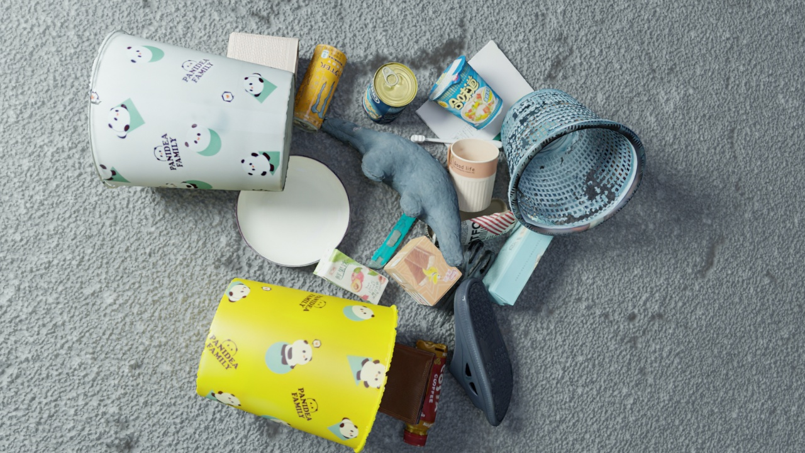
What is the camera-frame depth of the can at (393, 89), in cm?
100.4
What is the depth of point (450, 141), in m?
1.057
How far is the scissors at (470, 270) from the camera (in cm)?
103.8
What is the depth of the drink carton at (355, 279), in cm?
97.9
